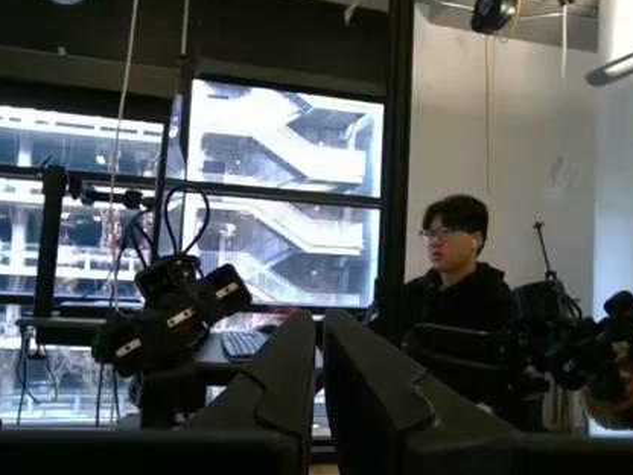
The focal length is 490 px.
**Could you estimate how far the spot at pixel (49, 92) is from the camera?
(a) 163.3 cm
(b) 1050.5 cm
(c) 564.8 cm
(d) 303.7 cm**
(d)

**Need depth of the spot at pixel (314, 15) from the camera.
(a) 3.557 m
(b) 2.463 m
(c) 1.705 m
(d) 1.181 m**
(a)

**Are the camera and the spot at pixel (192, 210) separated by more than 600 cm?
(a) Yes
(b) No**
(b)

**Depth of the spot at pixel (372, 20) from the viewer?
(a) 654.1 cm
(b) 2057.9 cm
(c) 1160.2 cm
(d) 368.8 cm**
(d)

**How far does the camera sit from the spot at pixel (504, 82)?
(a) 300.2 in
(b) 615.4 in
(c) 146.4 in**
(c)

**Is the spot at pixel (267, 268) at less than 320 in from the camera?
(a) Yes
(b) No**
(a)

